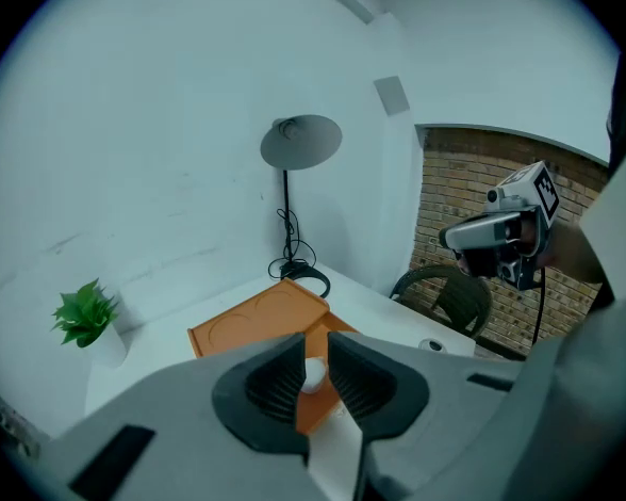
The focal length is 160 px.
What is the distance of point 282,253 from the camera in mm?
582

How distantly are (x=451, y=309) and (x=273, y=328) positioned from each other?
937mm

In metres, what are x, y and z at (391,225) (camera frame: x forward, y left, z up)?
(1.020, -0.529, 0.172)

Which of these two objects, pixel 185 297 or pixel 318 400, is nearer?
pixel 318 400

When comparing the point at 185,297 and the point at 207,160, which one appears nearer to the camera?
the point at 207,160

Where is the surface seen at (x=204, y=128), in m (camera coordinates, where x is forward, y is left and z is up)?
(0.304, 0.271, 0.309)

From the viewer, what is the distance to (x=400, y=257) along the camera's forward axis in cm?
107.6

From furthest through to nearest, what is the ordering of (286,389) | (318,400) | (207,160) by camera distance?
(207,160) → (318,400) → (286,389)

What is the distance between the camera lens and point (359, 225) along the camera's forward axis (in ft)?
2.858

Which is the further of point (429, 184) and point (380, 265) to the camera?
point (380, 265)

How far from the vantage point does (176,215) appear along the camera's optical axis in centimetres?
32.7

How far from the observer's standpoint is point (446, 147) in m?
0.740

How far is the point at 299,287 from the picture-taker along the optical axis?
1.188 feet

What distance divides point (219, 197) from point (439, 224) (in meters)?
1.248

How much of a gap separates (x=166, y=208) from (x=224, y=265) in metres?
0.225

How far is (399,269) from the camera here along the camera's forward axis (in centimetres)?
112.9

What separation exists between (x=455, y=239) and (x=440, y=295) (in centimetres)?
90.9

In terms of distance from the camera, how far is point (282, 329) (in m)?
0.264

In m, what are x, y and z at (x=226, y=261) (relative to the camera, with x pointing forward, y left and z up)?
(0.451, 0.262, -0.033)

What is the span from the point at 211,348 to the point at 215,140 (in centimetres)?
47.2

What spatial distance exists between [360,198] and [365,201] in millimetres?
58

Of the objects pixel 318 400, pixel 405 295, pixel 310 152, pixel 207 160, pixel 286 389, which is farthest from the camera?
pixel 405 295

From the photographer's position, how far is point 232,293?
1.511 feet
